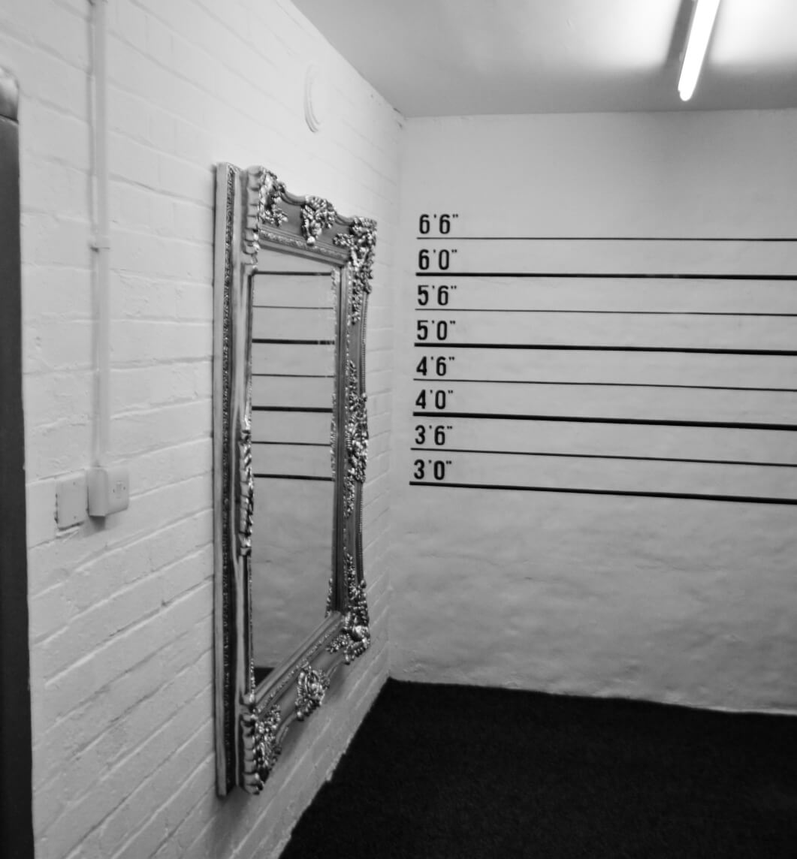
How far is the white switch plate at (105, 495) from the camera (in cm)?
184.2
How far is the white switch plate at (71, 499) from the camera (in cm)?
175.4
